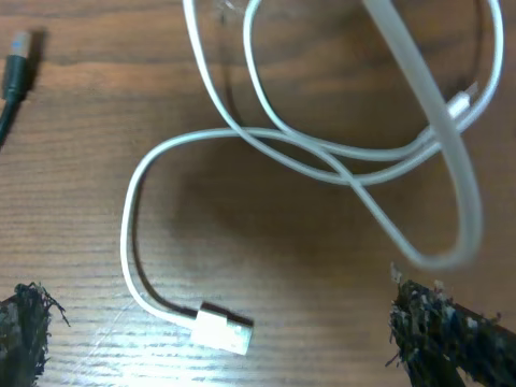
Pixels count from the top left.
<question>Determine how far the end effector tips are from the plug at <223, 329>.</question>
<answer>0.070 m.</answer>
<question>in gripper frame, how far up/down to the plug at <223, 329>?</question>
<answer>0.052 m down.</answer>
